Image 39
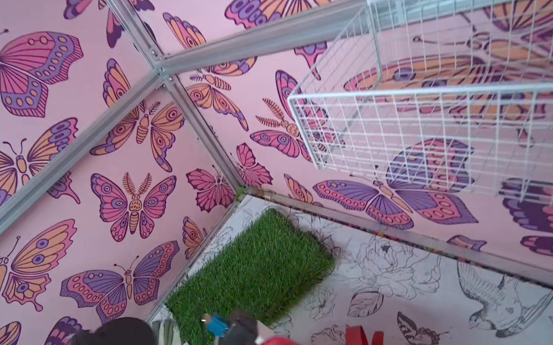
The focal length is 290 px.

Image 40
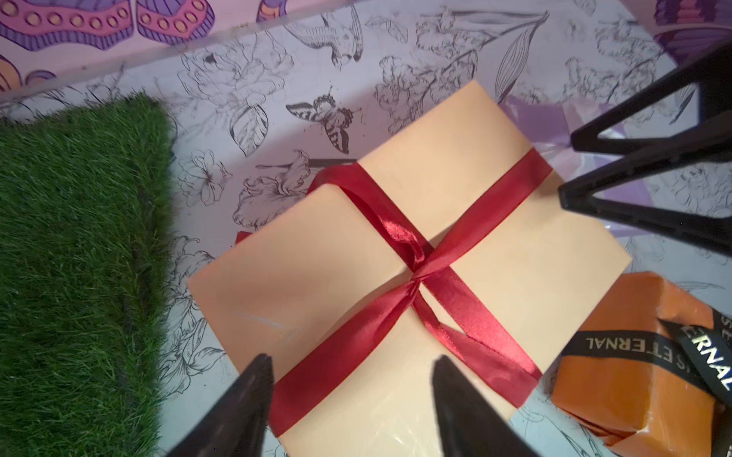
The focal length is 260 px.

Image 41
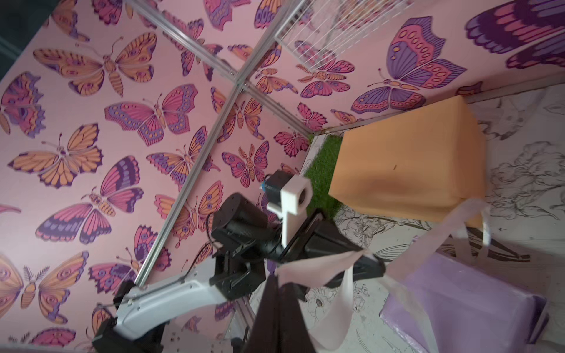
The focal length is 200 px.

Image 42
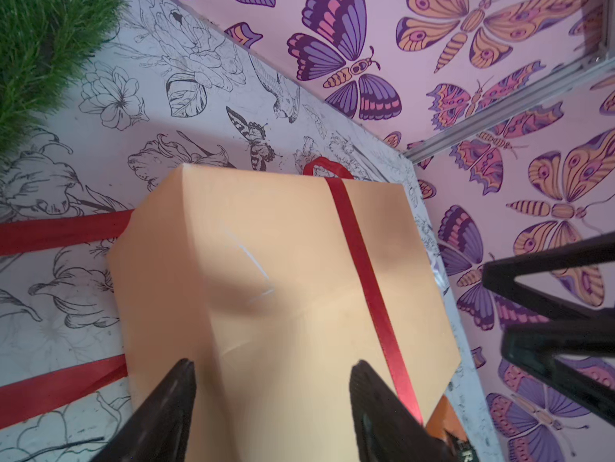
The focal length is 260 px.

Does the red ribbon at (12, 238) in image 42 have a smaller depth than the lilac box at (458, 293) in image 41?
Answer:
yes
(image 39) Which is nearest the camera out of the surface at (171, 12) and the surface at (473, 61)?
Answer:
surface at (473, 61)
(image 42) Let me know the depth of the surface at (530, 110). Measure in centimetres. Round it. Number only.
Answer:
68
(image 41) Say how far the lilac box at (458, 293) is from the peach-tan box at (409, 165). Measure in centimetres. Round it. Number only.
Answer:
18
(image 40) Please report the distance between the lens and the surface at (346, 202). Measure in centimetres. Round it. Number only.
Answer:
16
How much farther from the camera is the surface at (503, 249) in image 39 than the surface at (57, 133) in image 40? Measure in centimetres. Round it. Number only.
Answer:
25
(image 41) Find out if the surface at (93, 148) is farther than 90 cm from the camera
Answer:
no
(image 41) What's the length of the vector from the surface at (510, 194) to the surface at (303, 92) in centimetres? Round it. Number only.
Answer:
58
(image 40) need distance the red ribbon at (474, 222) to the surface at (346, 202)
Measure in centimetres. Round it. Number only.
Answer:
8
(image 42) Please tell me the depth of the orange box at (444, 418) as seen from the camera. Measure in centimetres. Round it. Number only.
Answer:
31
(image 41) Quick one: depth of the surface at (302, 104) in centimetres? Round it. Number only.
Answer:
80
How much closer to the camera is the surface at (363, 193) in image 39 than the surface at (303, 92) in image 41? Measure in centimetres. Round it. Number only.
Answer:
12
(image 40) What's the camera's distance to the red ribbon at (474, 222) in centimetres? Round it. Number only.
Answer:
16
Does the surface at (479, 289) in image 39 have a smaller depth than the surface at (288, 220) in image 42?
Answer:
no
